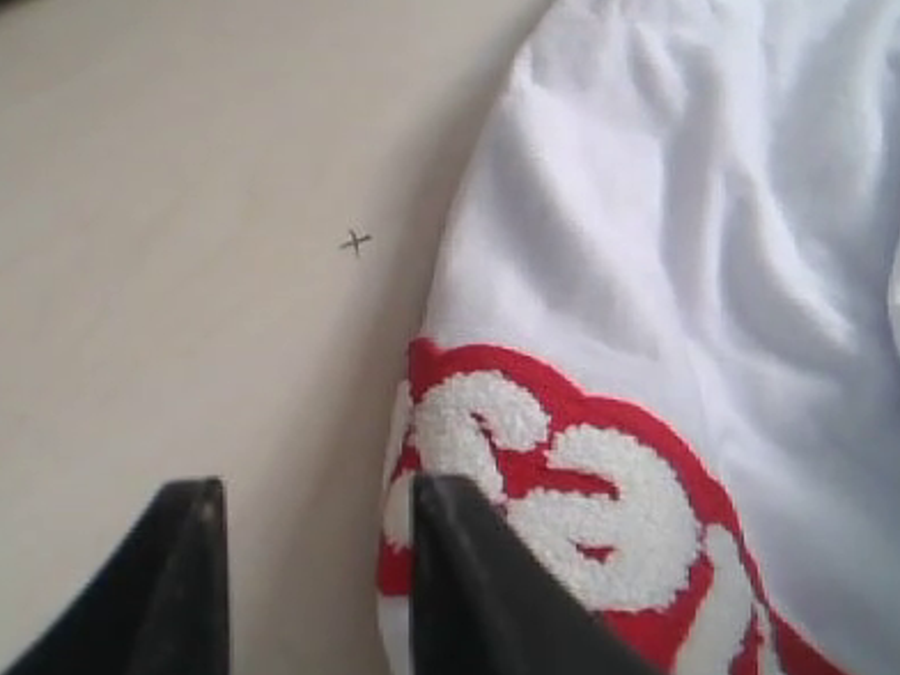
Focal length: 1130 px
- If the robot picked up the shirt at (770, 173), which horizontal direction would it need to carry it to reach the strip at (586, 494)?
- Left
- Advancing 0.07 metres: do the gripper fingertips stop short of the strip at (586, 494)?
- Yep
- In this photo, which way must the strip at (586, 494) travel vertically to reach the shirt at (770, 173): up or down?
- Up
